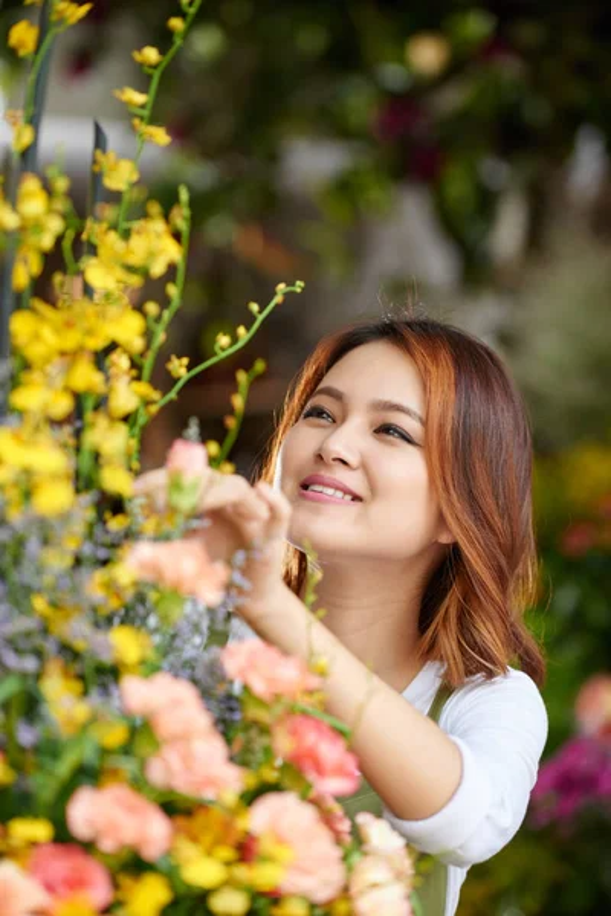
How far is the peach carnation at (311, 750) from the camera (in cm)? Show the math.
Endpoints: (282, 719), (357, 789)
Physical span ≈ 5.8 cm
Span in the image = √((357 - 282)² + (789 - 719)²) = 103 px
Focal length ≈ 2970 px
Distance = focal length · physical span / span in the image = 2970 · 5.8 / 103 = 167.2 cm
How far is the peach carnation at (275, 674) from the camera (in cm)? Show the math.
Endpoints: (226, 644), (314, 691)
Physical span ≈ 5.5 cm
Span in the image = √((314 - 226)² + (691 - 644)²) = 100 px
Distance = focal length · physical span / span in the image = 2970 · 5.5 / 100 = 163.3 cm
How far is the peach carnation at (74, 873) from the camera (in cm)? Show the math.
Endpoints: (35, 847), (106, 906)
Physical span ≈ 4.9 cm
Span in the image = √((106 - 35)² + (906 - 847)²) = 92 px
Distance = focal length · physical span / span in the image = 2970 · 4.9 / 92 = 158.2 cm
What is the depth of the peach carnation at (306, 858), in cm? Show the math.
Endpoints: (271, 792), (326, 902)
Physical span ≈ 6.6 cm
Span in the image = √((326 - 271)² + (902 - 792)²) = 123 px
Distance = focal length · physical span / span in the image = 2970 · 6.6 / 123 = 159.4 cm
